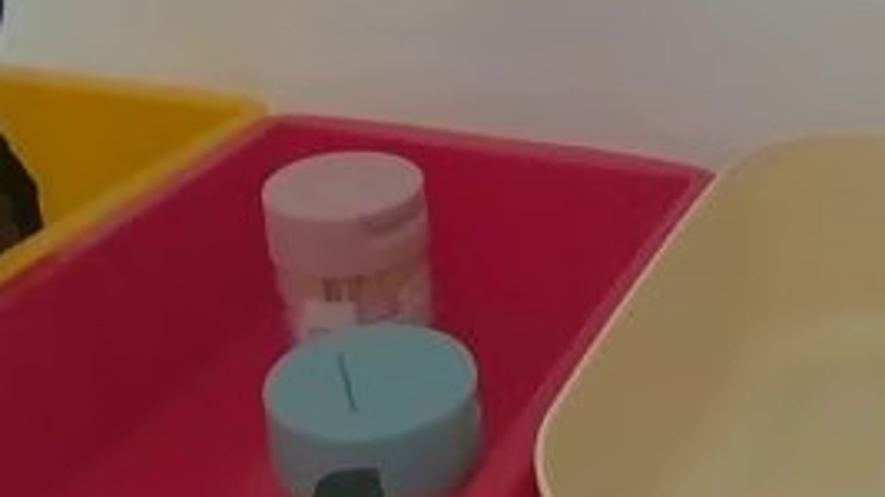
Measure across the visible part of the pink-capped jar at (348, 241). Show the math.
Real size ≈ 4.9 cm
Edge pixels: (268, 252), (429, 231)
Size in the image = √((429 - 268)² + (252 - 231)²) = 162 px
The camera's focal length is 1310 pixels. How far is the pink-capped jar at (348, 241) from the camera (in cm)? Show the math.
Distance from the camera = focal length × real size / size in the image = 1310 × 4.9 / 162 = 39.6 cm
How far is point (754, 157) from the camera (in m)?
0.438
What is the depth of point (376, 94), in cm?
56.9
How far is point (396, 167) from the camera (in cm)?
41.0
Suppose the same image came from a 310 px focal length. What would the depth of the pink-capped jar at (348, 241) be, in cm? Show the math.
Distance from the camera = focal length × real size / size in the image = 310 × 4.9 / 162 = 9.4 cm
